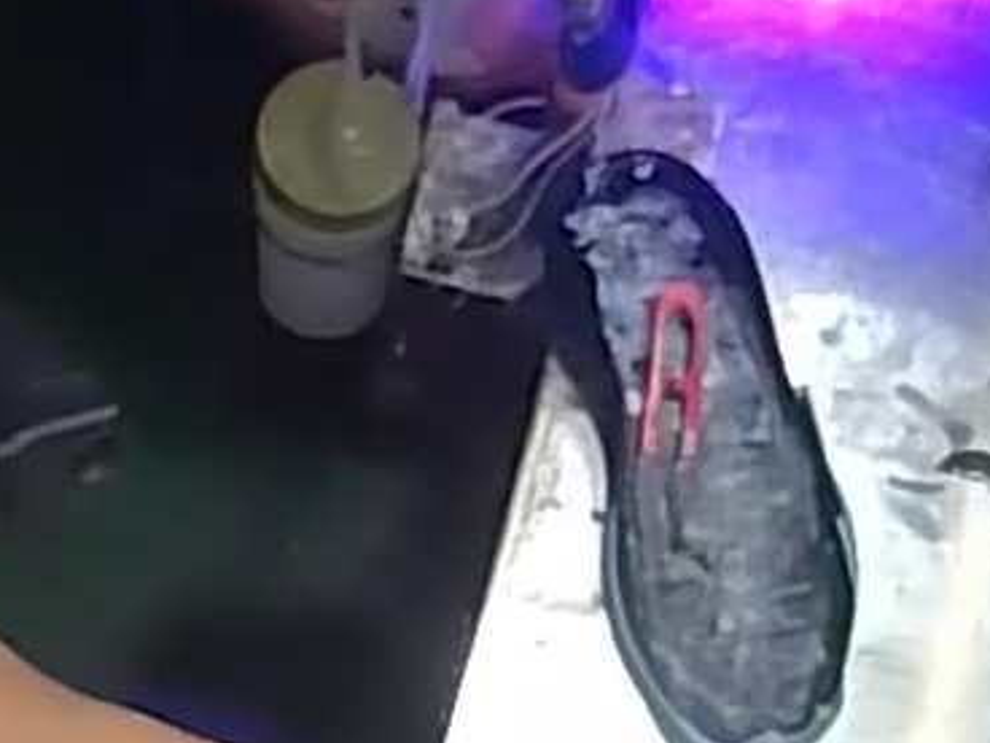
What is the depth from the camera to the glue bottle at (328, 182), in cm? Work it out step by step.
Opposite edges: (338, 57), (337, 340)
Real size across the line of sight ≈ 13.3 cm
Size in the image = √((338 - 337)² + (340 - 57)²) = 283 px
Focal length ≈ 1850 px
Depth = focal length · real size / size in the image = 1850 · 13.3 / 283 = 86.9 cm
